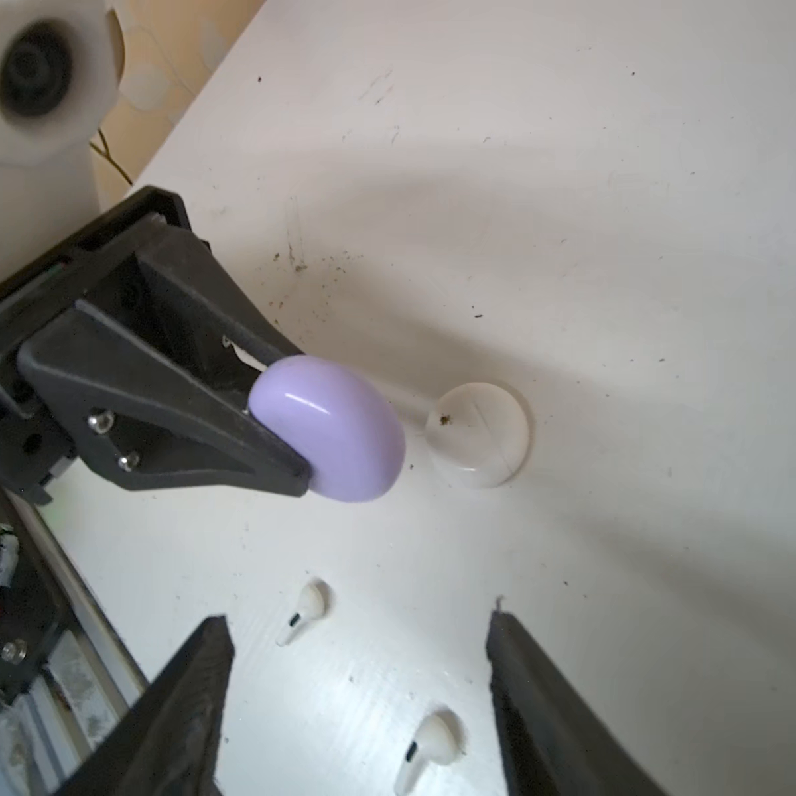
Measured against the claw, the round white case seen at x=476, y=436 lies right.
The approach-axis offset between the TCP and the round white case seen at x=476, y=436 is 12.8 cm.
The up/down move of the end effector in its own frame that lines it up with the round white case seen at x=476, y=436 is 3.1 cm down.
